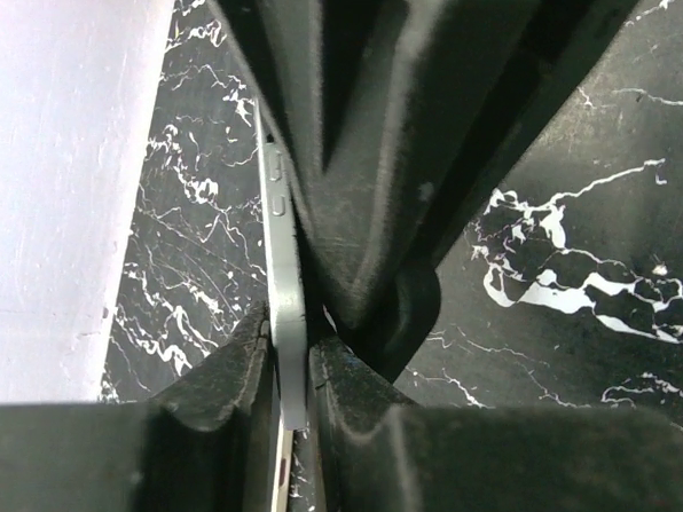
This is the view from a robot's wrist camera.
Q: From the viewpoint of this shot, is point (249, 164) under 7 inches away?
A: no
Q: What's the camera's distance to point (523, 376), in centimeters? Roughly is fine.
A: About 24 centimeters from the camera.
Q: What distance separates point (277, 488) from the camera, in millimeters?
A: The depth is 340 millimeters.
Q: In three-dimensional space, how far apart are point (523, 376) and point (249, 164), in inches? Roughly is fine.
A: About 11 inches apart.
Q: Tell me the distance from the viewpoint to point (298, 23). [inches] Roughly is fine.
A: Around 4 inches.
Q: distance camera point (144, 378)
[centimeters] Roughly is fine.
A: Roughly 53 centimeters from the viewpoint.
